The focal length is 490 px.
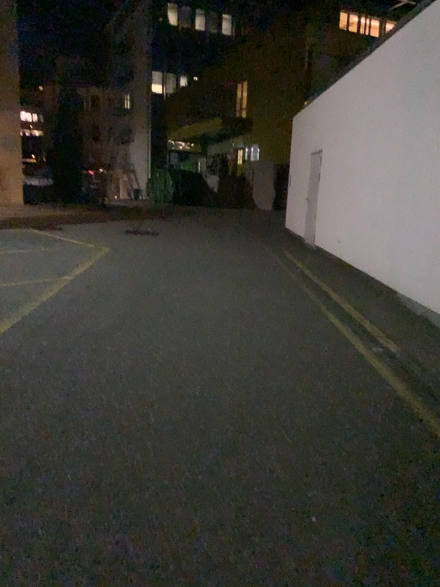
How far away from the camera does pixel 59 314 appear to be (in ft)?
16.1

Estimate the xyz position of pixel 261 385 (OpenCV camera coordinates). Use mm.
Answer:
(307, 715, 3537)

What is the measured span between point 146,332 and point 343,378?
1.86 metres

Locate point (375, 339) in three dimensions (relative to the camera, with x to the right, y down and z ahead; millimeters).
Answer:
(1514, 505, 4688)

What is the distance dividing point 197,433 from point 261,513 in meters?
0.74

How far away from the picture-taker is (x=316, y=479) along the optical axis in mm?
2434

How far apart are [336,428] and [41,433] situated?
173cm

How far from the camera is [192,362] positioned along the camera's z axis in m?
3.91

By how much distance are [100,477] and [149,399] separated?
0.88 meters

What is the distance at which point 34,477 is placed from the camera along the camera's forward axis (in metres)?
2.31

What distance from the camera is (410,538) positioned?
2051mm

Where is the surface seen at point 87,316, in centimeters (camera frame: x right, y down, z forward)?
(-133, 30, 491)

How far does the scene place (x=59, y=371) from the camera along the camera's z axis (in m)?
3.56

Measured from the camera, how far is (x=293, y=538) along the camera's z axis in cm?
202

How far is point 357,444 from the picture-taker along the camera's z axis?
9.18 feet

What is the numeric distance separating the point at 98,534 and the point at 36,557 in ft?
0.81

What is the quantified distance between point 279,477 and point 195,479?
427mm

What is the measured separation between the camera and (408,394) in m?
3.58
